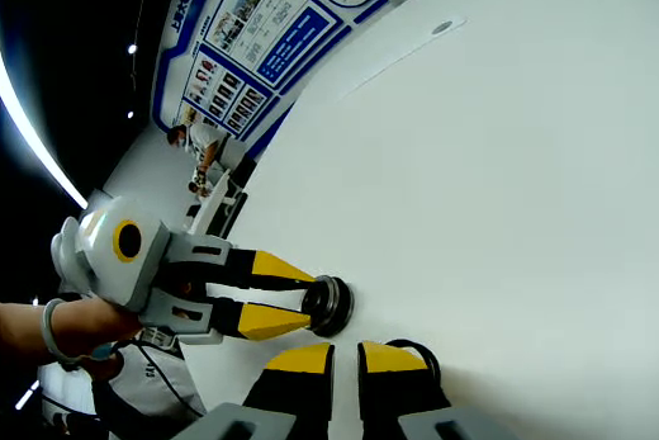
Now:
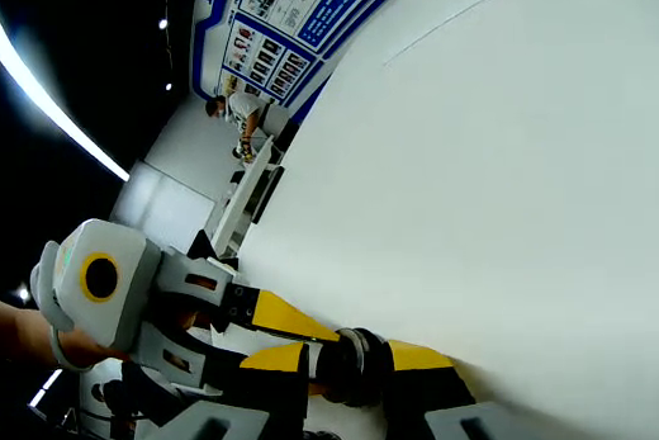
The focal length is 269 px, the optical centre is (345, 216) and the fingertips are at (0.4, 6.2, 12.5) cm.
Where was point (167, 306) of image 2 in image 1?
[174, 275]
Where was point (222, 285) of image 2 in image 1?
[225, 251]
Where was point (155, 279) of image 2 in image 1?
[165, 252]
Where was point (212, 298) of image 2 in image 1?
[217, 260]
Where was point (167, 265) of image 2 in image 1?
[175, 242]
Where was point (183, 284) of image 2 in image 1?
[190, 254]
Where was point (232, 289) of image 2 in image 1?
[234, 253]
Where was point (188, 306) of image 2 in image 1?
[189, 276]
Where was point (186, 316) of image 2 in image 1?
[186, 285]
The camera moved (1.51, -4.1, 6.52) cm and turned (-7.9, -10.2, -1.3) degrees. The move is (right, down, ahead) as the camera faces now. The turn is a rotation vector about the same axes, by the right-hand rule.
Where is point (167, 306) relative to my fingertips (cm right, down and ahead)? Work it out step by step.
Same point in image 1: (174, 275)
Lens distortion: too large to triangulate
Depth by eye ≈ 14.4 cm
Right of the camera ≈ -11.9 cm
Down from the camera ≈ 6.0 cm
From the fingertips = (right, down, depth) - fingertips = (-11.9, 6.0, 14.4) - (0.4, 6.2, 12.5) = (-12.3, -0.2, 1.9) cm
Between the fingers? no
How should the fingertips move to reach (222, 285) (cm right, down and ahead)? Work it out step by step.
Same point in image 1: (225, 251)
Lens distortion: noticeable, but triangulation still works here
With the camera's turn undone = (225, 251) rotated by (7.9, 10.2, 1.3) degrees = (279, 211)
Parallax in y = 211 - 285 = -74 px
Pixels from centre = 211 - 216 = -5 px
Depth = (focal length × move down - pixels from centre × move ahead) / parallax = (269 × (-4.1) - (-5) × 6.52) / (-74) = (-1102.9 - (-32.6)) / (-74) = -1070.3 / (-74) = 14.5 cm
Right of the camera ≈ -7.4 cm
Down from the camera ≈ 4.1 cm
From the fingertips = (right, down, depth) - fingertips = (-7.4, 4.1, 14.5) - (0.4, 6.2, 12.5) = (-7.8, -2.1, 2.0) cm
Between the fingers? no
